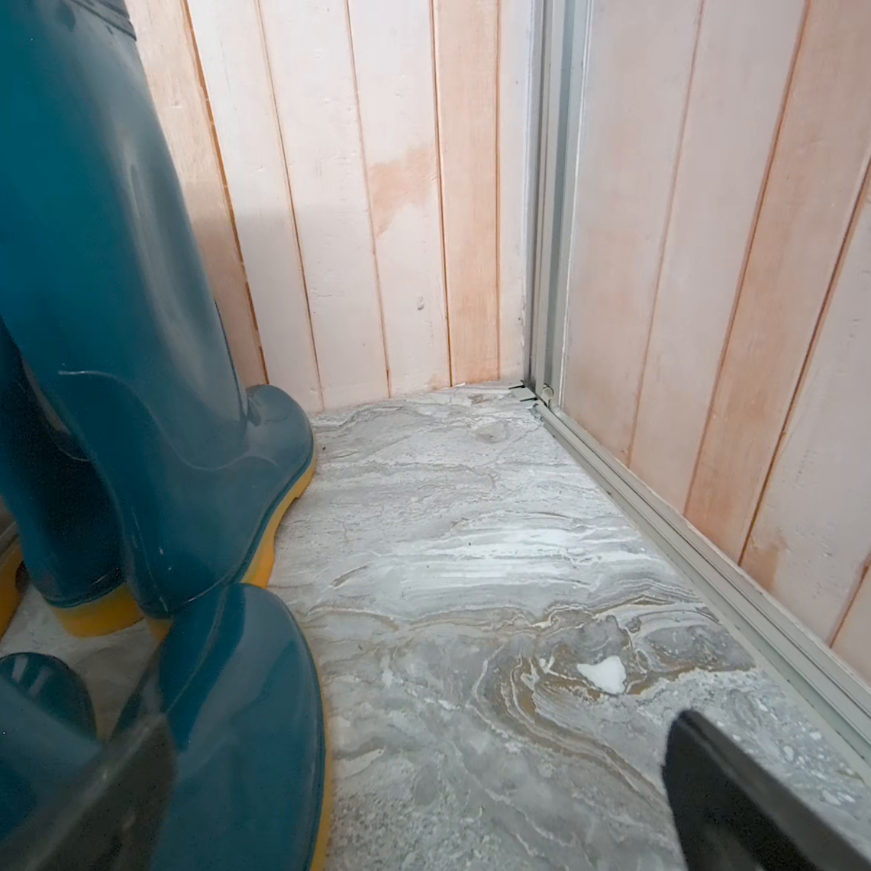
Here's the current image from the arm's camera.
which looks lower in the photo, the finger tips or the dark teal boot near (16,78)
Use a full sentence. In the photo, the finger tips appear lower than the dark teal boot near (16,78).
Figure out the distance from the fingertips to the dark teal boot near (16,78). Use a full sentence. The distance separating the dark teal boot near (16,78) from the fingertips is 0.205 m.
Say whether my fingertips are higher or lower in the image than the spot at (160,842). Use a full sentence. The fingertips are higher in the image.
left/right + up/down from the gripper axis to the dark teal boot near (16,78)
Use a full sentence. To center the dark teal boot near (16,78) on the tool axis, the gripper moves 0.123 m left and 0.113 m up.
